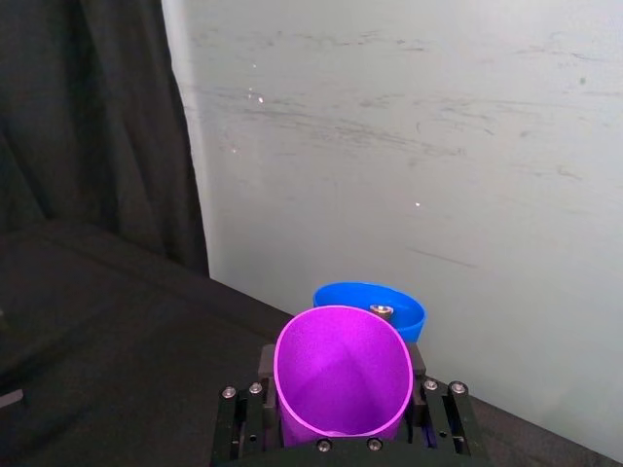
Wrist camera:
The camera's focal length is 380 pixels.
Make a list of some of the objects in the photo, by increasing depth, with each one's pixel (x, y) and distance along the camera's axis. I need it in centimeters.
blue cup: [409, 317]; 24.8 cm
black curtain: [93, 130]; 71.4 cm

